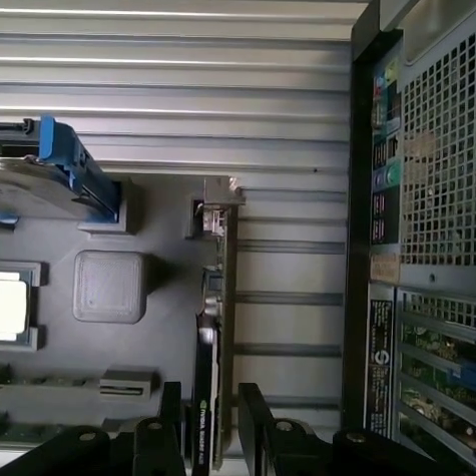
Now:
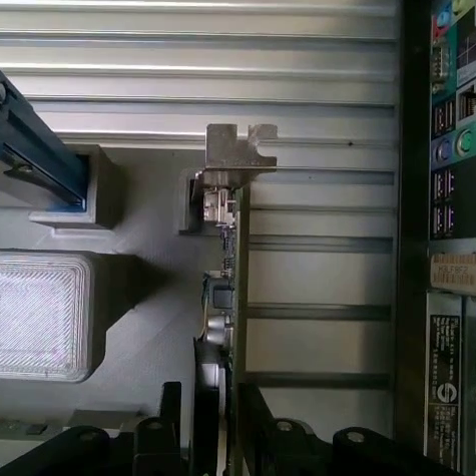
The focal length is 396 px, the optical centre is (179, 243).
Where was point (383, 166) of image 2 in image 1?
[339, 188]
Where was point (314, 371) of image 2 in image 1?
[286, 343]
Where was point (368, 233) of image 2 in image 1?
[327, 239]
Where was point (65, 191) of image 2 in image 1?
[104, 208]
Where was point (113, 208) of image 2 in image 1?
[136, 219]
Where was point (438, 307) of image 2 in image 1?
[376, 294]
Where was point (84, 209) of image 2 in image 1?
[116, 221]
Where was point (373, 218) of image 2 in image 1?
[331, 227]
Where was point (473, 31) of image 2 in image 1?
[396, 96]
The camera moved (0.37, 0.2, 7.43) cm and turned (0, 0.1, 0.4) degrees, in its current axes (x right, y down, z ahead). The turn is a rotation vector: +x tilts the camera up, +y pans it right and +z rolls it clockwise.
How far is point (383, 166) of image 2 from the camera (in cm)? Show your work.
Same point in image 1: (339, 188)
Lens distortion: small
Corrected for the turn = (339, 188) rotated by (0, -0.1, -0.4) degrees = (338, 187)
Parallax in x = 338 - 383 = -45 px
Pixels from centre = 338 - 179 = 159 px
Depth = (focal length × move right - pixels from centre × move ahead) / parallax = (396 × 0.37 - 159 × 7.43) / (-45) = (146.52 - 1181.37) / (-45) = -1034.85 / (-45) = 23.0 cm
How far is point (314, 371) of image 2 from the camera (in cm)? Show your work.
Same point in image 1: (286, 343)
Lens distortion: small
Corrected for the turn = (286, 343) rotated by (0, -0.1, -0.4) degrees = (286, 342)
Parallax in y = 342 - 371 = -29 px
Pixels from centre = 342 - 243 = 99 px
Depth = (focal length × move down - pixels from centre × move ahead) / parallax = (396 × 0.2 - 99 × 7.43) / (-29) = (79.2 - 735.57) / (-29) = -656.37 / (-29) = 22.6 cm
